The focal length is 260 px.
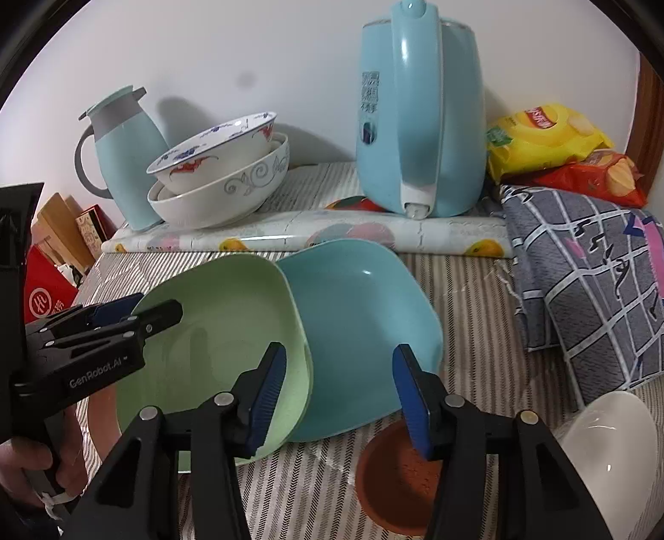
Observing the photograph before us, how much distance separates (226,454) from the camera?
0.052m

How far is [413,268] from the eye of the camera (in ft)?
0.731

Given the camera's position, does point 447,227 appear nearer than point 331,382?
No

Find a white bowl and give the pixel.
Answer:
(612, 453)

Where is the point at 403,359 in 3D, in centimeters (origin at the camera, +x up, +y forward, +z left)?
(-3.5, 9.8, -2.9)

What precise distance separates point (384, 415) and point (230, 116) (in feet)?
1.427

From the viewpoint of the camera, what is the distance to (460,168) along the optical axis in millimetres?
206

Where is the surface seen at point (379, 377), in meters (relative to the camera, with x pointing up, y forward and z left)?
(-0.071, 0.162, -0.032)

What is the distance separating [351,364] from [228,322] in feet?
0.303

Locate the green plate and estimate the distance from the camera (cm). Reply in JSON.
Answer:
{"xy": [219, 334], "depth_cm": 17.6}

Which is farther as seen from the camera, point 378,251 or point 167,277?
point 167,277

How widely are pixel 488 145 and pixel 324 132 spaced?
0.230 m

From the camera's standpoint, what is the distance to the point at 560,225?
0.148 m

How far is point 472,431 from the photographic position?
0.056m

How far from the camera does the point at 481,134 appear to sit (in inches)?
7.79

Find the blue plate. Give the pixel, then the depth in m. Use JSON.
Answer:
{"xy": [360, 325], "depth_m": 0.190}

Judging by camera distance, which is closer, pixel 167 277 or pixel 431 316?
pixel 431 316

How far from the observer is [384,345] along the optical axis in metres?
0.176

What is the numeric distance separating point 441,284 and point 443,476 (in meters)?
0.179

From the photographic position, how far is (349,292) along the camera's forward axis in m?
0.207

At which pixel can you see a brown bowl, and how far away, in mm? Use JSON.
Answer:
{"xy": [398, 483], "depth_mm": 112}
